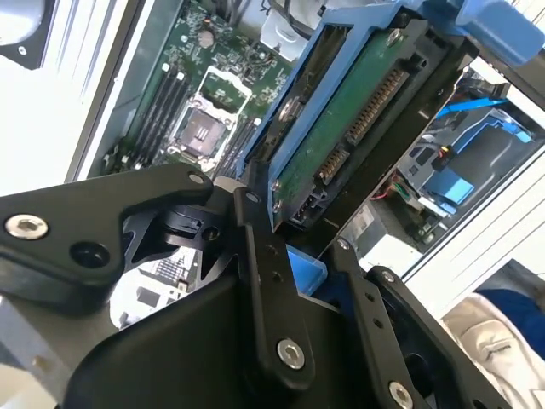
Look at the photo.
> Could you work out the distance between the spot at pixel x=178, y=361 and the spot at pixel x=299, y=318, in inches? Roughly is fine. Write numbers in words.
one inch
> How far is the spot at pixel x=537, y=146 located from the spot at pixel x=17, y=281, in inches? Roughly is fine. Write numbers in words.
eighteen inches
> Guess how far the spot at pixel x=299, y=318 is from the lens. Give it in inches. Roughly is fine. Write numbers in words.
three inches
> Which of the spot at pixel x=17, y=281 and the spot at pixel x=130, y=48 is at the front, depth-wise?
the spot at pixel x=17, y=281
